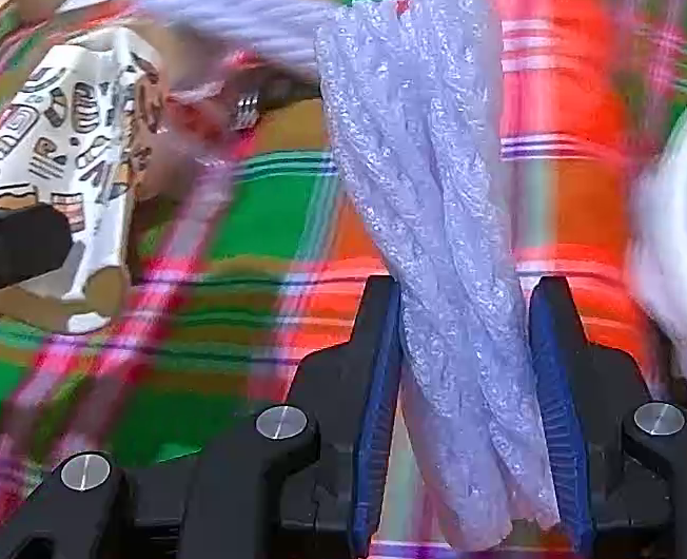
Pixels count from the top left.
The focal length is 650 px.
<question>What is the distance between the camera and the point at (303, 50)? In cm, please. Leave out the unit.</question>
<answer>28.8</answer>
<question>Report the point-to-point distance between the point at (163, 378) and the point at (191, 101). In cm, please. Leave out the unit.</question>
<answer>12.5</answer>
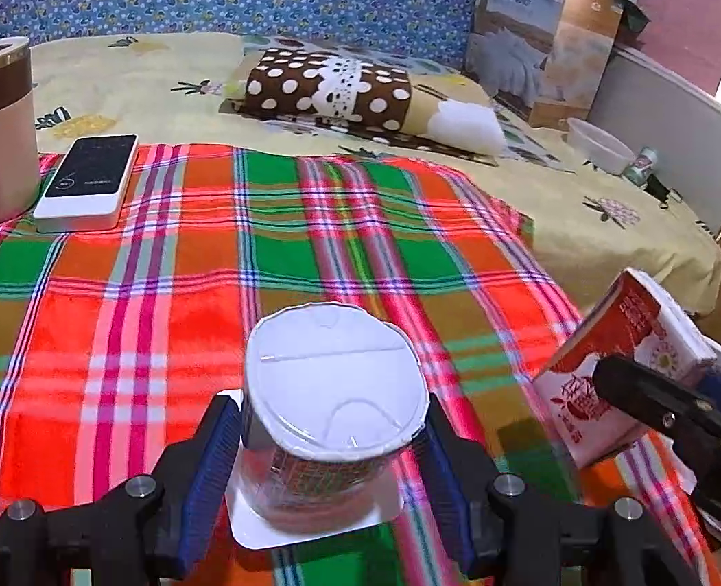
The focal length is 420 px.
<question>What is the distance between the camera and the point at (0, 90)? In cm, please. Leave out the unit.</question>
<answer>18.3</answer>
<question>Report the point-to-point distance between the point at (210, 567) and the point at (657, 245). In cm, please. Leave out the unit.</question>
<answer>93.4</answer>
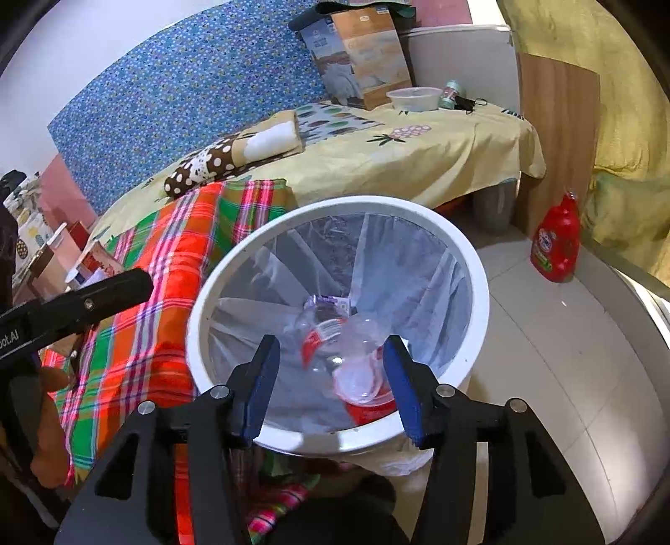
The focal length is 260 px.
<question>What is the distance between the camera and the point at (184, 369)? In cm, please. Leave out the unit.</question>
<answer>18.2</answer>
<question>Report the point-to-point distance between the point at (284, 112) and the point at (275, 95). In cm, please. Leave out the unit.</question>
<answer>61.0</answer>
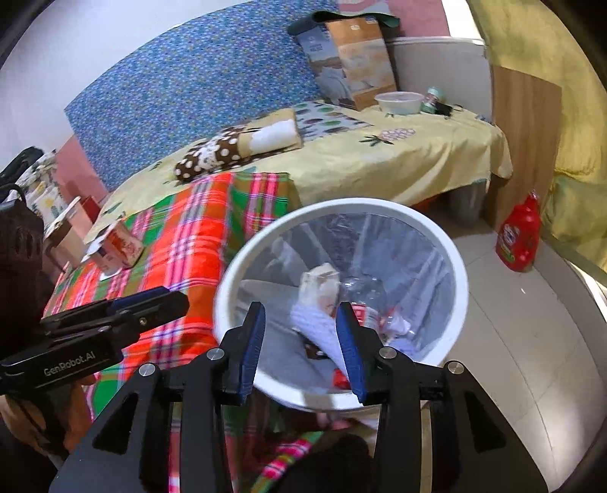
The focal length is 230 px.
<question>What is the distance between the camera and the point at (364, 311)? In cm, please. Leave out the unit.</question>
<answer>25.2</answer>
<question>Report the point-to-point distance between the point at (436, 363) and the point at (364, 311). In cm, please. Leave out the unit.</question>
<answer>12.8</answer>
